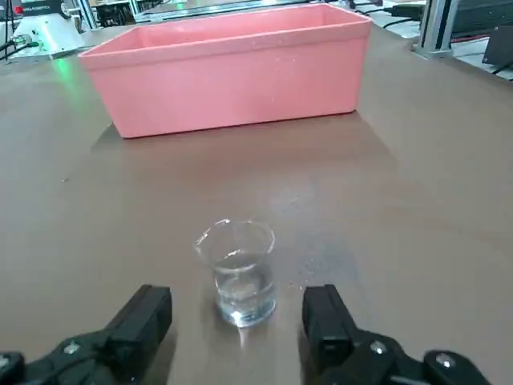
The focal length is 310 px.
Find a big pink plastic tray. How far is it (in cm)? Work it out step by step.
Pixel: (232, 68)
Edges: (95, 85), (365, 53)
Size in the image = √((365 - 95)² + (85 - 53)²) = 272 px
True size ≈ 30.3 cm
Distance = focal length · true size / size in the image = 310 · 30.3 / 272 = 34.5 cm
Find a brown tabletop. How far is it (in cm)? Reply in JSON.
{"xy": [433, 209], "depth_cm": 22.9}
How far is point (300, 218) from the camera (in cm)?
23.6
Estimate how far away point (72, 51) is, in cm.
103.7
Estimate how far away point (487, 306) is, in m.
0.163
